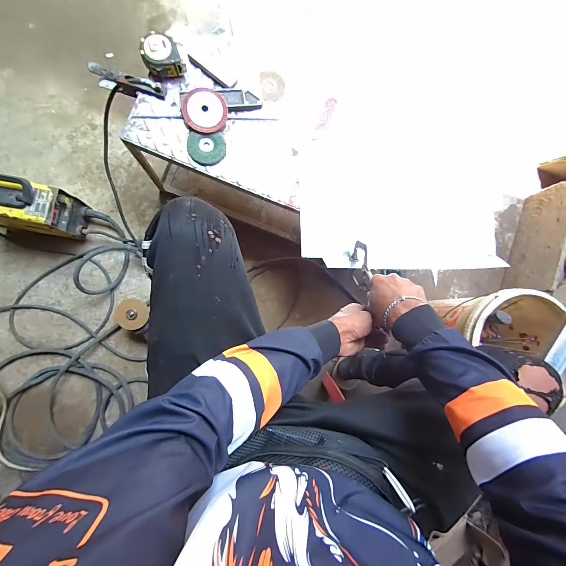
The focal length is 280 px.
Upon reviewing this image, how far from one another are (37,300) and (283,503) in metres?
0.949

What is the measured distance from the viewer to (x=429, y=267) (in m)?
1.011

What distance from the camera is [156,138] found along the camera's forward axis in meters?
0.617

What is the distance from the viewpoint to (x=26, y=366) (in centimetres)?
78.7

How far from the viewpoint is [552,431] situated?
0.265 m

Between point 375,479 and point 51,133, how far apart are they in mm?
1206

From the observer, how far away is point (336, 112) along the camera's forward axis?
68.6 cm

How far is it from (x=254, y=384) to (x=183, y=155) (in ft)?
1.755

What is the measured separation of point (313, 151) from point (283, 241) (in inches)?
13.31

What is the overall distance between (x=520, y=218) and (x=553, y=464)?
3.759 ft

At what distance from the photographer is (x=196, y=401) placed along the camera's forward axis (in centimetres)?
27.6

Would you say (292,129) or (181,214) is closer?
(181,214)

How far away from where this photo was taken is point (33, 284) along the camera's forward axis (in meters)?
0.818

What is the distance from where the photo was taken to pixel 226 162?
0.634m

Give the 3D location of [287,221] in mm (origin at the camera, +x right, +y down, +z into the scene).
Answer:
(14, -211, 959)

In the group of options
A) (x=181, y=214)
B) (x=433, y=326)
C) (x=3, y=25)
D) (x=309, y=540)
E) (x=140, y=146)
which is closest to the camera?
(x=309, y=540)

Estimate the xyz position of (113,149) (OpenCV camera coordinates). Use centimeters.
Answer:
(-54.2, -42.8, 89.4)

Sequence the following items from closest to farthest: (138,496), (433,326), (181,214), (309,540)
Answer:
(138,496)
(309,540)
(181,214)
(433,326)

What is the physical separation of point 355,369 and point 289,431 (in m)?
0.445

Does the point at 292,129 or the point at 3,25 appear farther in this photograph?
the point at 3,25

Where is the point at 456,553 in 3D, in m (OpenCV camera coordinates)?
(0.457, 0.711, 0.733)

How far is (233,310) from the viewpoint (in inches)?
14.12

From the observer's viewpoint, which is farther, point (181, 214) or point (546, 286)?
point (546, 286)
